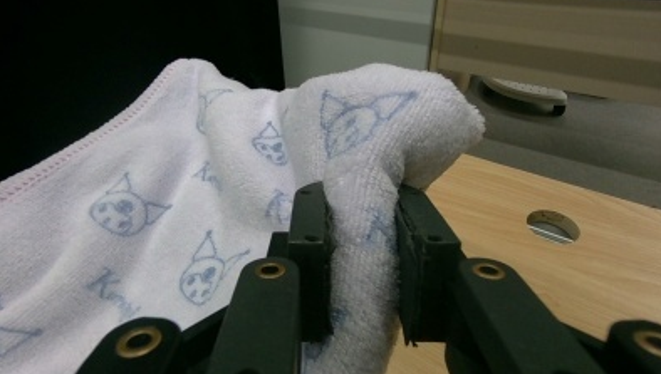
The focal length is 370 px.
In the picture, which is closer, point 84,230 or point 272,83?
point 84,230

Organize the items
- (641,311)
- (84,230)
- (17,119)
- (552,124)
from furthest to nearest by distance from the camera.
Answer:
1. (552,124)
2. (17,119)
3. (641,311)
4. (84,230)

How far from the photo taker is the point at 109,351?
53 mm

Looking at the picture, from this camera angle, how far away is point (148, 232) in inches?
4.88

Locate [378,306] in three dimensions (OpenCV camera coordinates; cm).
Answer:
(1.0, 2.6, 8.0)

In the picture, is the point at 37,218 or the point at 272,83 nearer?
the point at 37,218

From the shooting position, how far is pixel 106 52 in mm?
981

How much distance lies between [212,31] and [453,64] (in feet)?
2.885

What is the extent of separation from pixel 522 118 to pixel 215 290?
1858 mm

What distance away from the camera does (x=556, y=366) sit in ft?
0.154

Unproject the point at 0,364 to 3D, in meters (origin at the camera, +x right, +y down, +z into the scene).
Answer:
(-0.087, 0.047, 0.094)

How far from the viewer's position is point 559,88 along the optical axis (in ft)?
4.069

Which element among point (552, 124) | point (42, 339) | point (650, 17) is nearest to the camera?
point (42, 339)

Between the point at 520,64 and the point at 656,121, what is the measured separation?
853 mm

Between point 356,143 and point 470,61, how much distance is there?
55.71 inches

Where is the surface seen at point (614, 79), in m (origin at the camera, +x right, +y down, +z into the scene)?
(0.885, -0.334, 1.142)

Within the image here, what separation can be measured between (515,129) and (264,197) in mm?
1733

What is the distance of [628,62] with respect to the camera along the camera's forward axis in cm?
110.5

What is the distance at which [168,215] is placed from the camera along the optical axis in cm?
12.9

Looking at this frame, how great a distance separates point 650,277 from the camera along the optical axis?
0.331 meters

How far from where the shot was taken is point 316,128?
0.114 metres

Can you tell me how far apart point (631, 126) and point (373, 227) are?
1996 mm
